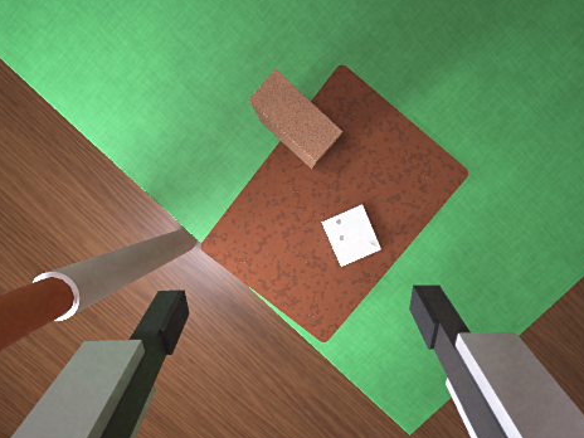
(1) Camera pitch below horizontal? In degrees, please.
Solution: 85
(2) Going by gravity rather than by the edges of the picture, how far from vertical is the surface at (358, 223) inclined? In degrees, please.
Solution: 90
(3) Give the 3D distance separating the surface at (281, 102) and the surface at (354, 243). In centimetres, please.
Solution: 27.4
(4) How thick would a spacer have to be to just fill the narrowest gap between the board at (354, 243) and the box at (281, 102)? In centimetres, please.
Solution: 9.1
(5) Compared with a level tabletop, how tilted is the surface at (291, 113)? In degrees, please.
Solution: 0
